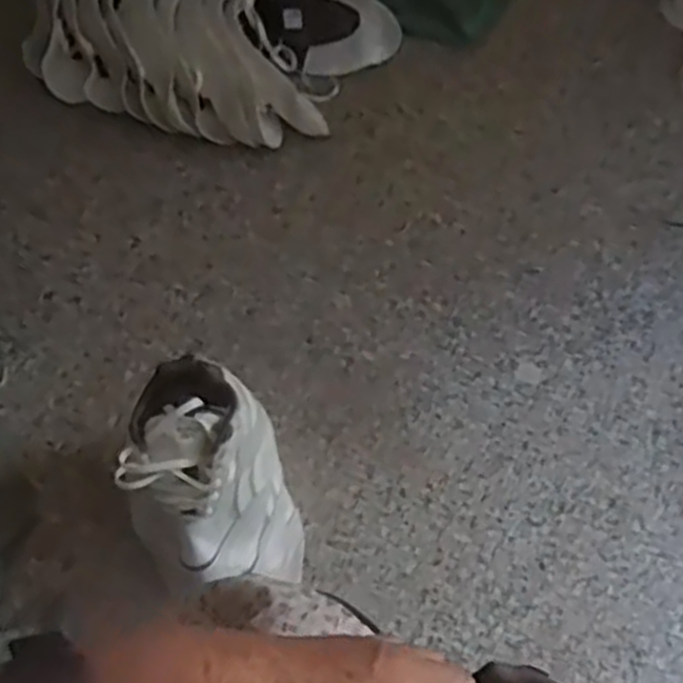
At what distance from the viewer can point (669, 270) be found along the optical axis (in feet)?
3.646

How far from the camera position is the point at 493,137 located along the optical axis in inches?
49.31

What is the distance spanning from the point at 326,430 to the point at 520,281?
33.6 centimetres

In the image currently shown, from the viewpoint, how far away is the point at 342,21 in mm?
1312

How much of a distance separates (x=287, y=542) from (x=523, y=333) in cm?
40.6

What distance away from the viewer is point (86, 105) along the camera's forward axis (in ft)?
4.144

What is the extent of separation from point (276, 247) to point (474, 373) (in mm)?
321

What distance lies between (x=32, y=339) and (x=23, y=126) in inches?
14.53

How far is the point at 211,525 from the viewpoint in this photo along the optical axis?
0.804 m

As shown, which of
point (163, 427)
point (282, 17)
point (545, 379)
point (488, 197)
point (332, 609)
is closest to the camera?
point (332, 609)

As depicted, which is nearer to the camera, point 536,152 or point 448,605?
point 448,605

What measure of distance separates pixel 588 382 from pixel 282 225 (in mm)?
462

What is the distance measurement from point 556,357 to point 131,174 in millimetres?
634

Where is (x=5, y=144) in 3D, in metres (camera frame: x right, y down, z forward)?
(-0.466, -0.270, 1.227)

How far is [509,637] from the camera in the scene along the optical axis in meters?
0.834

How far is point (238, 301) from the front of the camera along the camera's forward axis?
3.540 feet

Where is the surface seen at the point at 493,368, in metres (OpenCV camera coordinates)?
(0.188, 0.035, 1.021)

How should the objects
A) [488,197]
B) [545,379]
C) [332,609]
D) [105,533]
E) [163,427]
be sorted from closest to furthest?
[332,609] < [163,427] < [105,533] < [545,379] < [488,197]

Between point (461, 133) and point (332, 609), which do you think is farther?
point (461, 133)

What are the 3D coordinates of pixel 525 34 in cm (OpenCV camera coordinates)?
(30.2, -49.5, 139.9)

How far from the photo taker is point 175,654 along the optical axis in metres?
0.307

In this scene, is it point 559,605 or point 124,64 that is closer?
point 559,605

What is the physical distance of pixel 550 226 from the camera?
115.4 centimetres
